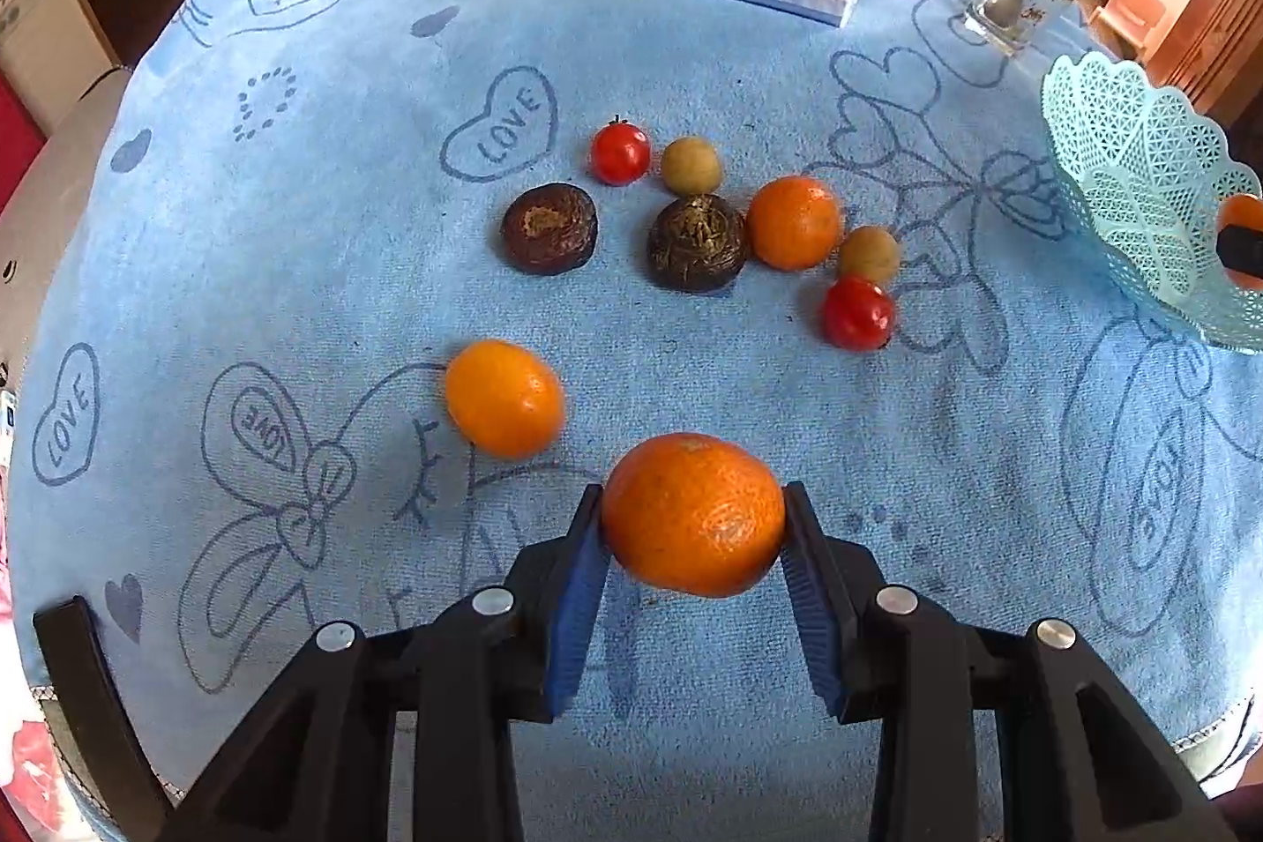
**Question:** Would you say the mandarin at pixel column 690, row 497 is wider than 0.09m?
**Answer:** No

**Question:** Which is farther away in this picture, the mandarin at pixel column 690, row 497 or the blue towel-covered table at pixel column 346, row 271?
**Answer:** The blue towel-covered table

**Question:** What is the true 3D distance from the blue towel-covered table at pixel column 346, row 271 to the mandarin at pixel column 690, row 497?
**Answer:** 19.8cm

